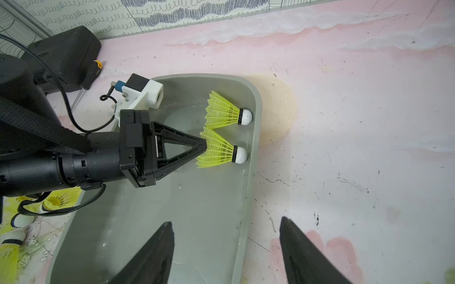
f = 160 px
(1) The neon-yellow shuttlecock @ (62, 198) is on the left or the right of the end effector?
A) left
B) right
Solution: A
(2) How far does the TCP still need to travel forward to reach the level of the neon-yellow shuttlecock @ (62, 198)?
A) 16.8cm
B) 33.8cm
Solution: A
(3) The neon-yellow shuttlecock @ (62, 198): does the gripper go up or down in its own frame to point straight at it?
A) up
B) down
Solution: B
